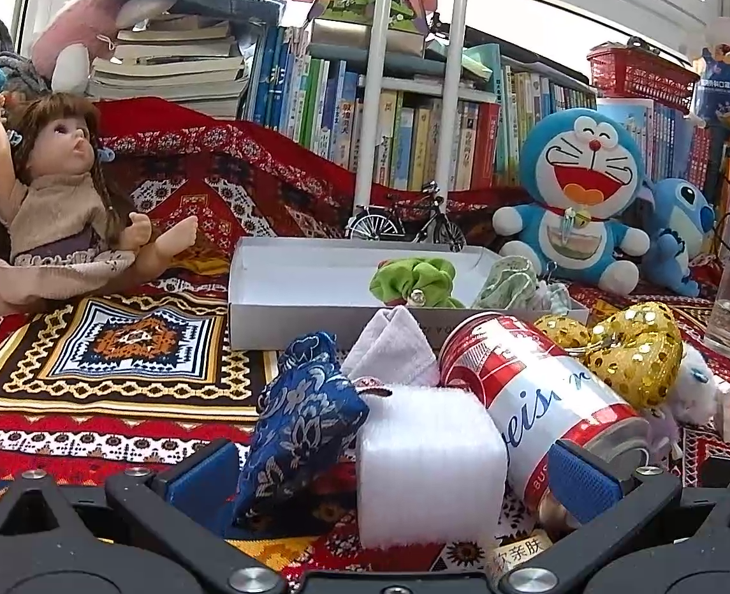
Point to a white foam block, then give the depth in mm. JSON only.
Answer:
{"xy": [428, 464], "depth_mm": 163}

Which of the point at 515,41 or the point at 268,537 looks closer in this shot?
the point at 268,537

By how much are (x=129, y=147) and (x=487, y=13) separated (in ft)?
2.19

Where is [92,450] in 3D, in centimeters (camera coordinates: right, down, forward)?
(-14.0, 7.5, 20.4)

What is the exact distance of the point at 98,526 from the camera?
0.08 m

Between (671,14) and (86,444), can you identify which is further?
(671,14)

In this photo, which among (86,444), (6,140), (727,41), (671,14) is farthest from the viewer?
(671,14)

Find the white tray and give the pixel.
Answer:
(297, 323)

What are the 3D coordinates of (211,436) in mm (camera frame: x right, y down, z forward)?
(-81, 71, 233)

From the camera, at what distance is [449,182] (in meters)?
0.67

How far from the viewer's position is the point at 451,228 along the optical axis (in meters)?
0.62

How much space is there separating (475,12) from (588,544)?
35.67 inches

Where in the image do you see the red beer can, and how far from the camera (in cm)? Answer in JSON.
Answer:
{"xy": [539, 397], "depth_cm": 19.1}

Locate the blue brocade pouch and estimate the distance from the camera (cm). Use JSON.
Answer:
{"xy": [300, 419], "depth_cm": 17.3}

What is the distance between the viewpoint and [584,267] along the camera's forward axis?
1.917 feet

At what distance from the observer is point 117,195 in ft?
1.31

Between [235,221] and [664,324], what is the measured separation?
0.47 meters

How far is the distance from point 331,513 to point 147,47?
56.8 centimetres

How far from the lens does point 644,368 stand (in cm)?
21.9

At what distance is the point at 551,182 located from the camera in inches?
21.93

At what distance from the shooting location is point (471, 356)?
0.24 m
